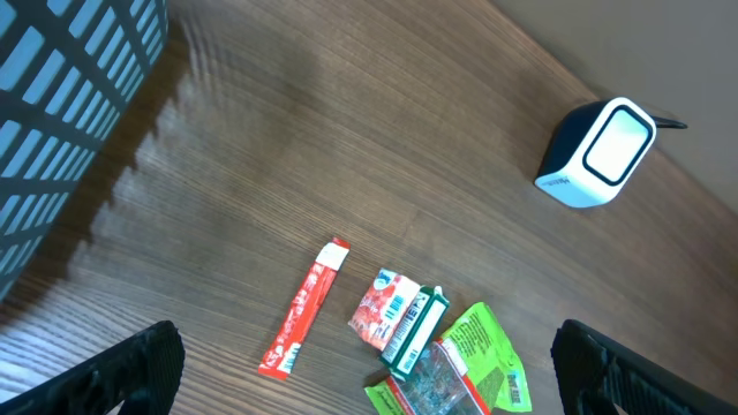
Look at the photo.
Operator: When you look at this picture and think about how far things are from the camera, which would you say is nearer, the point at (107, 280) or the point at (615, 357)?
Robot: the point at (615, 357)
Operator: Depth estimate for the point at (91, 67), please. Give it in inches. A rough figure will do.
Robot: 8 in
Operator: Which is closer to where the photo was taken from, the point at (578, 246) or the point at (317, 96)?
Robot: the point at (317, 96)
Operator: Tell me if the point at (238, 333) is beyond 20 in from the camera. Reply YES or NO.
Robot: NO
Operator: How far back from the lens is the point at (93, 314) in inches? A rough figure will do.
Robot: 13 in
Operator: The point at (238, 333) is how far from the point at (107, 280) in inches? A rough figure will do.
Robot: 5 in
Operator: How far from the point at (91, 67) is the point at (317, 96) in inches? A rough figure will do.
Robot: 9 in
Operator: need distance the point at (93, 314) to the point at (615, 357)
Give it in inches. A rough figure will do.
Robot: 15 in
